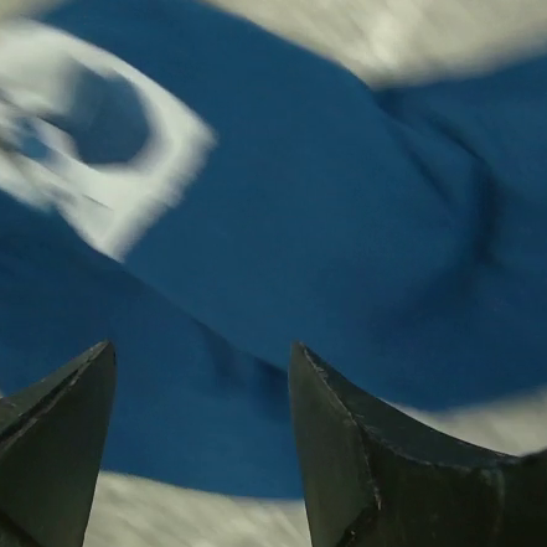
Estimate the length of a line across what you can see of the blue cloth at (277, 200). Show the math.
Real size ≈ 27.2 cm
Endpoints: (277, 37), (277, 498)
Size in the image = 498 - 37 = 461 px
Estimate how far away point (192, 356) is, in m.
0.31
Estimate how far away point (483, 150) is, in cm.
24.3
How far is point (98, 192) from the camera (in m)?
0.29
